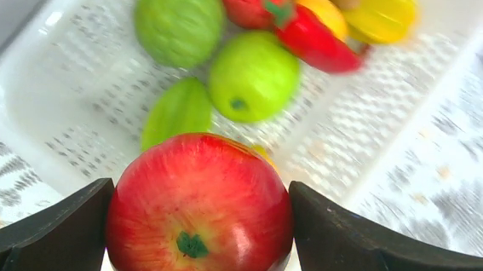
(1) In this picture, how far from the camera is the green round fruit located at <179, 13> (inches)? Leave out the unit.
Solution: 10.0
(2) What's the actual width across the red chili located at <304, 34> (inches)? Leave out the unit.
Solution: 1.1
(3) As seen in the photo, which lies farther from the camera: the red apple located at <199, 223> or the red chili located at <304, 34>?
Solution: red chili
